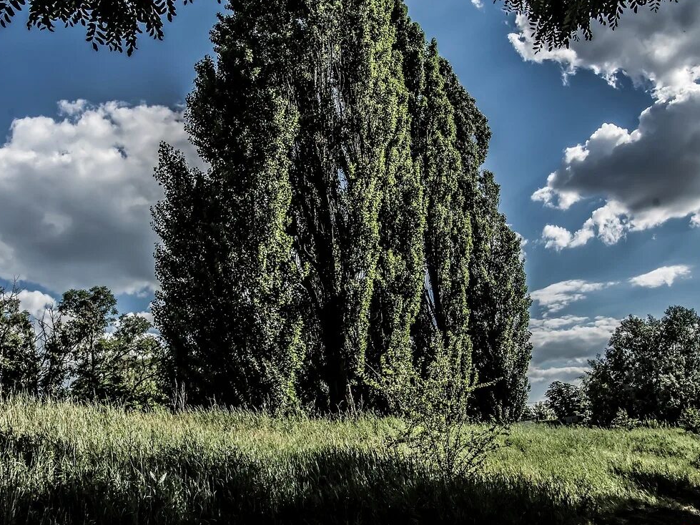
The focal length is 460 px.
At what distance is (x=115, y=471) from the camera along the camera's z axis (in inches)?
155

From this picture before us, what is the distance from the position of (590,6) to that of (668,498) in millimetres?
5873

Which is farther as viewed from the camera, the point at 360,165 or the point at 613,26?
the point at 360,165

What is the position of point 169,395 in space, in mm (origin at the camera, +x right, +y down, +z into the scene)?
(-4663, 3433, 11612)

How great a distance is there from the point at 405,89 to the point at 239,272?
852 centimetres

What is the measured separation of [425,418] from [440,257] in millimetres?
9498

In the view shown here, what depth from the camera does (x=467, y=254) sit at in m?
15.5

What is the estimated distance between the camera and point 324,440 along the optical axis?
675cm

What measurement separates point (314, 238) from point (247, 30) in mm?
5955

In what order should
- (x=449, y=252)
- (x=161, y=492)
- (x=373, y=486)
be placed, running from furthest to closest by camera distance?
(x=449, y=252) → (x=373, y=486) → (x=161, y=492)

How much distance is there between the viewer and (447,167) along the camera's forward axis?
15.8m

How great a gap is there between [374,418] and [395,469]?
4.37m

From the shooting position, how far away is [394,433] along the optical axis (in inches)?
304

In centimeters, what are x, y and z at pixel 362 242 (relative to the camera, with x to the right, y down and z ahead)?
(29, -51, 1134)

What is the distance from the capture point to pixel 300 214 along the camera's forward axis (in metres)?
11.6

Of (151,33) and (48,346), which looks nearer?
(151,33)

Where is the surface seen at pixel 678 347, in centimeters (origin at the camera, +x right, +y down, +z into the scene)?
(1962, 510, 2902)

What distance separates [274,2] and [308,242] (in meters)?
6.40

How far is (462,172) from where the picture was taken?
54.1 feet

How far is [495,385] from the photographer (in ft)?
50.0

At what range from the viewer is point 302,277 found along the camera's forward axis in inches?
424

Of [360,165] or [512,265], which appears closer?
[360,165]

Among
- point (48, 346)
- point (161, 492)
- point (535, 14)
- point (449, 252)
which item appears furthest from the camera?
point (449, 252)
